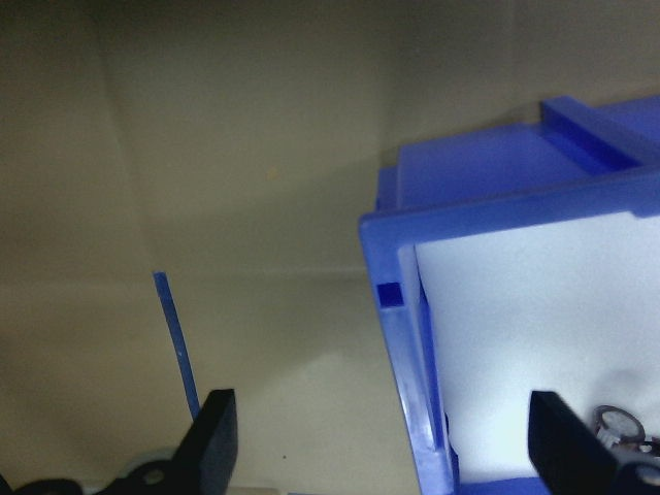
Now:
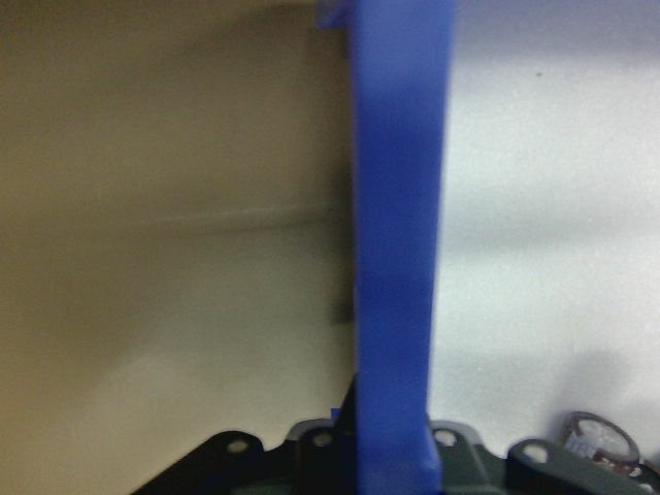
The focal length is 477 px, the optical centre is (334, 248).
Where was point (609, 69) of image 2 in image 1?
out of view
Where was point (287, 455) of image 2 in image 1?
on the gripper
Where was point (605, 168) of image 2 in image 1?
out of view
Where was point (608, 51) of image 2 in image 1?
out of view
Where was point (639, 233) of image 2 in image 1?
out of view
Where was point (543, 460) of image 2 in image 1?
on the gripper
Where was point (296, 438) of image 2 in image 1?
on the gripper
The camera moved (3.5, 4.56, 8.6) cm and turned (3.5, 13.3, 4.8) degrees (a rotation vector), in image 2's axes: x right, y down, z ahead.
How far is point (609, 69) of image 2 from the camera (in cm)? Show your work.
Match in image 1: out of view, so can't triangulate
Depth ≈ 22.7 cm
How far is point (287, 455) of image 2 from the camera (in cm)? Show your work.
Match in image 1: it moves with the camera, so can't triangulate
Depth ≈ 10.9 cm
